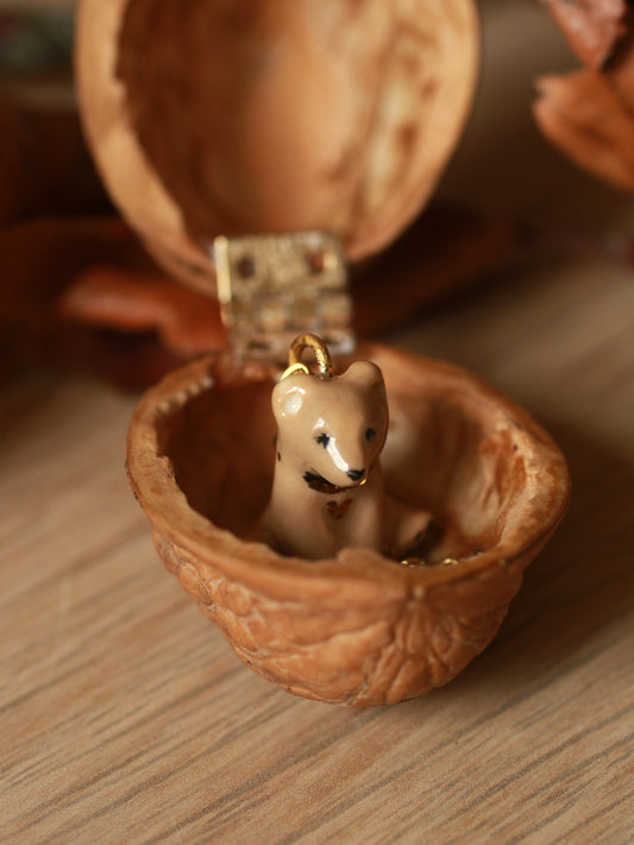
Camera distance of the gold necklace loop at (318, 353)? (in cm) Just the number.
11.4

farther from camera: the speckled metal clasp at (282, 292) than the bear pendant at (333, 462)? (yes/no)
Yes

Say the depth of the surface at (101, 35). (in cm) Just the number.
13.7

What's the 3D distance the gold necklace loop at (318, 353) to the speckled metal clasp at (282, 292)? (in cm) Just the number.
2.1

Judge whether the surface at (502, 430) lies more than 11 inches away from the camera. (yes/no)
No

